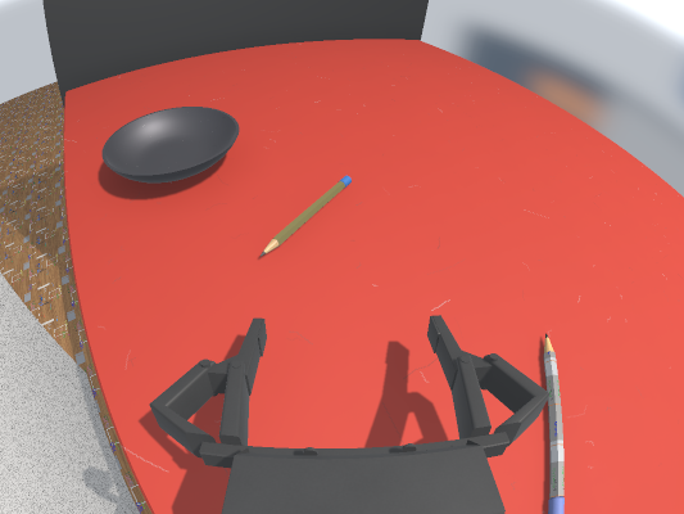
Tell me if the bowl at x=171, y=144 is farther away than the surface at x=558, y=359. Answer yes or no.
Yes.

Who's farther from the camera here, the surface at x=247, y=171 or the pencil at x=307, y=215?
the surface at x=247, y=171

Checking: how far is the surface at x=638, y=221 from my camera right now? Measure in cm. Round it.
Looks like 38 centimeters.

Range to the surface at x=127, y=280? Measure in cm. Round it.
It's about 22 centimeters away.

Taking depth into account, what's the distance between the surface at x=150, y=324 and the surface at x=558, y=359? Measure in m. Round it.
Approximately 0.28 meters.

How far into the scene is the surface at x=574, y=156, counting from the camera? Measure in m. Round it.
0.48 meters, roughly.

